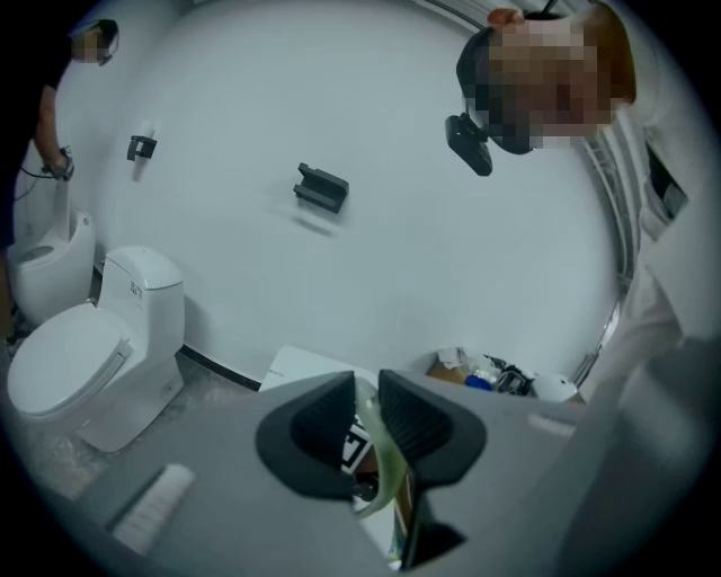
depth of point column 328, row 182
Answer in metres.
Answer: Point column 328, row 182 sits about 0.480 m away.
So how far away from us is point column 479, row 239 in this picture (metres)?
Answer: 0.640 m or so.
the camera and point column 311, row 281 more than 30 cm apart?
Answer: yes
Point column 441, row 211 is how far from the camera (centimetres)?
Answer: That's 60.0 cm.
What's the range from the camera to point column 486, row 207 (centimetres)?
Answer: Close to 60.2 cm.
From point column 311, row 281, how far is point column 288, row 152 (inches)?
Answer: Around 19.7 in, point to point.
